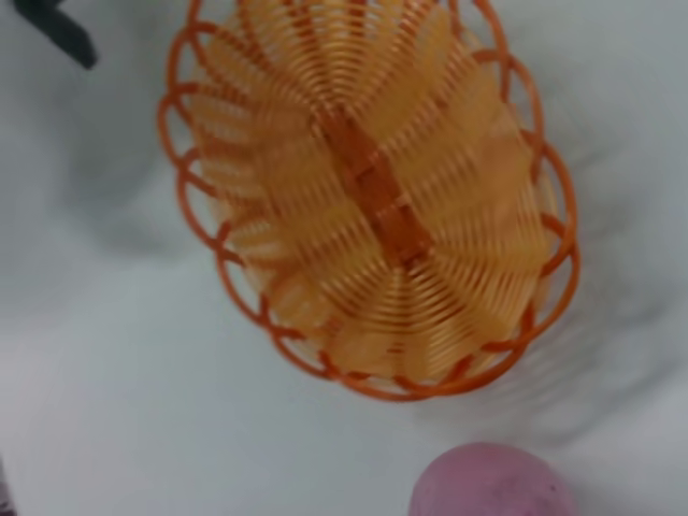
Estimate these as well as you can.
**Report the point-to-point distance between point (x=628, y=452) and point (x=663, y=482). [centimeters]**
1.3 centimeters.

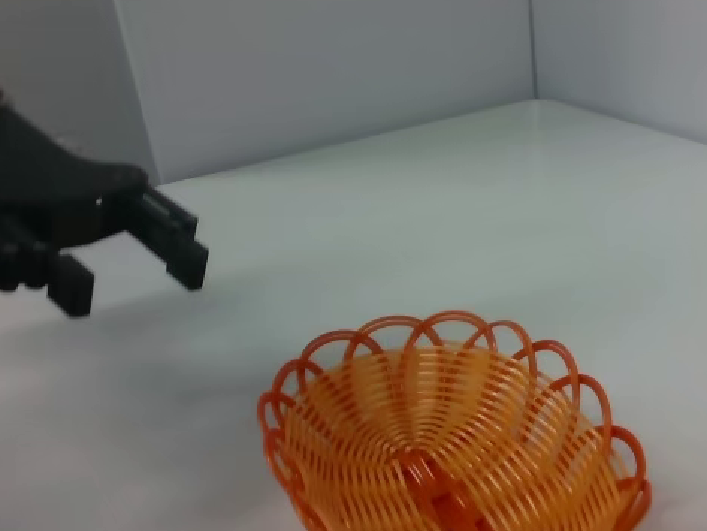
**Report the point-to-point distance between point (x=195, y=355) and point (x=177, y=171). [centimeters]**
39.5 centimeters.

